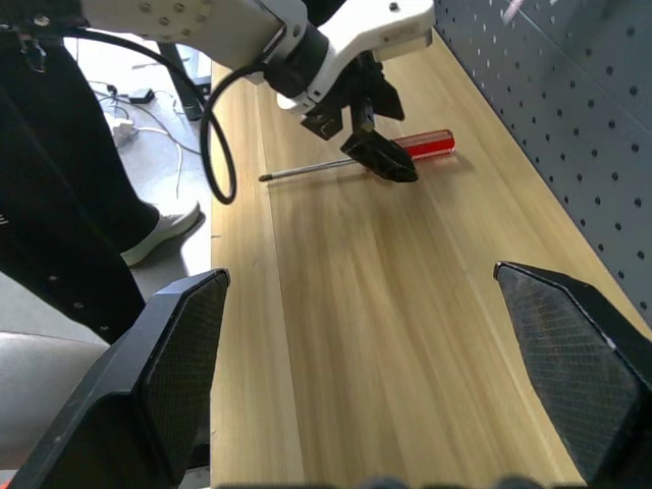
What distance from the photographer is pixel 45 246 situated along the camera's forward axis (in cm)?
70.0

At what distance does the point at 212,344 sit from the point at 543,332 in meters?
0.072

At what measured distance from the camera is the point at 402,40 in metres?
0.267

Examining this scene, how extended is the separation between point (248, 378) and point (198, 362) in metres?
0.188

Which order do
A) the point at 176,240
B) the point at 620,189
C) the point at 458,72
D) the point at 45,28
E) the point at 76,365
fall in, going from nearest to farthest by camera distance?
1. the point at 45,28
2. the point at 620,189
3. the point at 76,365
4. the point at 458,72
5. the point at 176,240

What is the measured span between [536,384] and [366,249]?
22.2 cm

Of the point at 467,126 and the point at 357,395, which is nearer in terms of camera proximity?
the point at 357,395

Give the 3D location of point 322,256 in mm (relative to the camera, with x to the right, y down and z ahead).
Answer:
(-1, 7, 307)

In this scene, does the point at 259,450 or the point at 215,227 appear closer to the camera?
the point at 259,450

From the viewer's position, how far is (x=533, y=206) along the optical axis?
0.318 metres

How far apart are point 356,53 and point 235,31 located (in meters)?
0.080

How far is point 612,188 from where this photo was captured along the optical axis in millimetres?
269

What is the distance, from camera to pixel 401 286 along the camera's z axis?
0.285m

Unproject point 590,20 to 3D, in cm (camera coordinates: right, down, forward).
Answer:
(17.7, -15.0, 26.2)

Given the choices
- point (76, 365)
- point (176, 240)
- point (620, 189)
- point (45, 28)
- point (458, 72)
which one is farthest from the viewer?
point (176, 240)

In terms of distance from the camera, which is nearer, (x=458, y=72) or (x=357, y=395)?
(x=357, y=395)

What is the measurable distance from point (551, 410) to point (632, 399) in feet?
0.072

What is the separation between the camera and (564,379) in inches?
2.98

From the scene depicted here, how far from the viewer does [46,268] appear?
725 mm

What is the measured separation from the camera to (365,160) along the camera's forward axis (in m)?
0.322

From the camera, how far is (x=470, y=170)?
34.4cm

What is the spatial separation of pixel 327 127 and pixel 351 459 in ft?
0.775

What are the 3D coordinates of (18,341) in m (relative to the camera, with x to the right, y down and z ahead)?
(-0.235, 0.073, 0.303)
